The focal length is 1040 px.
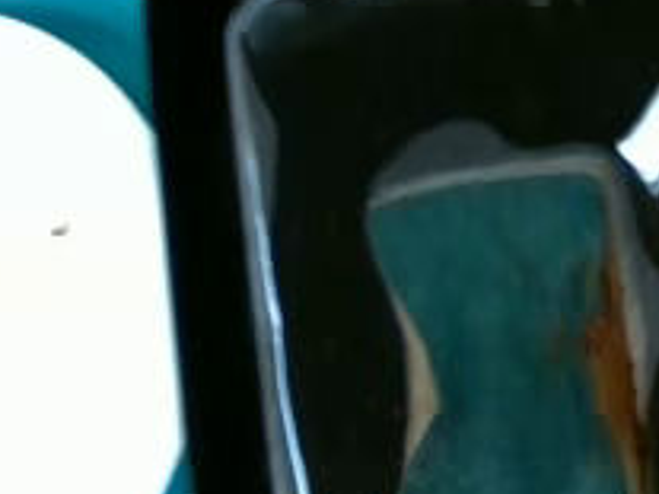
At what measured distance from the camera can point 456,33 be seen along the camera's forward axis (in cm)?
27.1

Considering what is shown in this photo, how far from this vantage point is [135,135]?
274 millimetres

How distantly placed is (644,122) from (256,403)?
12.1 centimetres

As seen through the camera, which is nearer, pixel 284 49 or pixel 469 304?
pixel 469 304

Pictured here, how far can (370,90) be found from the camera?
0.275m

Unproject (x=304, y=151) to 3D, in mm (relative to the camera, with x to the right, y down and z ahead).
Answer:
(-7, -26, 278)

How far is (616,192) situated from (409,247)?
0.056 meters

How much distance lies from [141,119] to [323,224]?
2.19 inches

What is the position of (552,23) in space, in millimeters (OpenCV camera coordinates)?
(58, -58, 264)

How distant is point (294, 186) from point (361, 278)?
0.102 feet

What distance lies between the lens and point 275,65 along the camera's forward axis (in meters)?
0.283

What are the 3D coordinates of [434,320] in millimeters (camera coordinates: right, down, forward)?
(24, 16, 238)

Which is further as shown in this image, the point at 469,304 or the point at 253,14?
the point at 253,14

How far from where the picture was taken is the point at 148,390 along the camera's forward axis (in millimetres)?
277

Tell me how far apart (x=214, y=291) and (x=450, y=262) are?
2.49 inches

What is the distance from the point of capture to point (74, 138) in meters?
0.285

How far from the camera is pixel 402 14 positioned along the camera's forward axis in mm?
275

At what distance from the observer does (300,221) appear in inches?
10.88

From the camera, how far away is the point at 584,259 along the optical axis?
0.753 feet

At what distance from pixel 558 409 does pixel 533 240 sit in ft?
0.122
